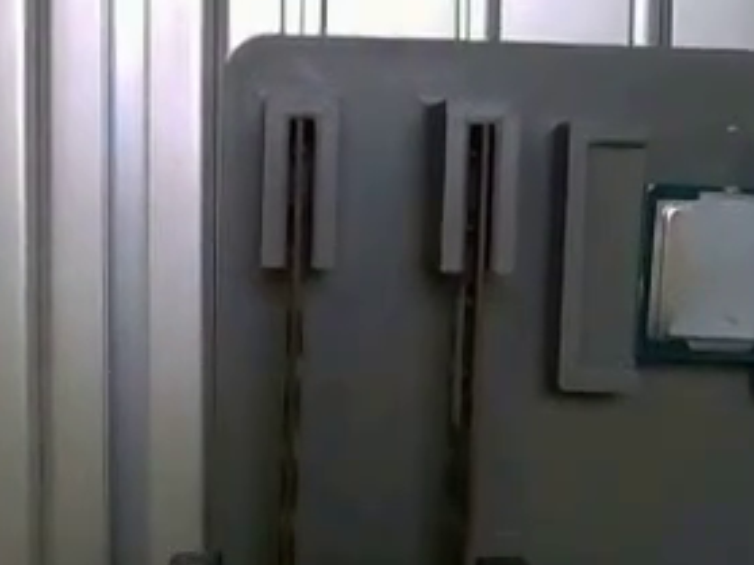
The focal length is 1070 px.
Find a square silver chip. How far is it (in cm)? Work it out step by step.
Position in the image: (725, 250)
Endpoints: (720, 353), (731, 189)
Size in pixels = √((731 - 720)² + (353 - 189)²) = 164 px
Physical size ≈ 3.5 cm
Depth = focal length × physical size / size in pixels = 1070 × 3.5 / 164 = 22.8 cm
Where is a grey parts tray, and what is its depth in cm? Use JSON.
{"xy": [714, 514], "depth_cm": 23.9}
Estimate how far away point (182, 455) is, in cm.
24.4
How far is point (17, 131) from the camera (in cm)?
23.9
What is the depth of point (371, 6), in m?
0.24
